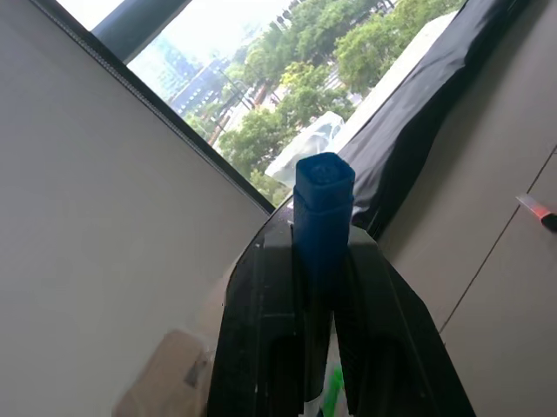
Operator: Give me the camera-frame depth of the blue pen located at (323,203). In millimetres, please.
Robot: 65 mm.
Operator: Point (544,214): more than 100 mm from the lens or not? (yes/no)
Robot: Yes.
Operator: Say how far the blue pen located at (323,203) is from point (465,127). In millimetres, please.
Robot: 361 mm.
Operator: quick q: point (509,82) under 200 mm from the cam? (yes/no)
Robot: No.
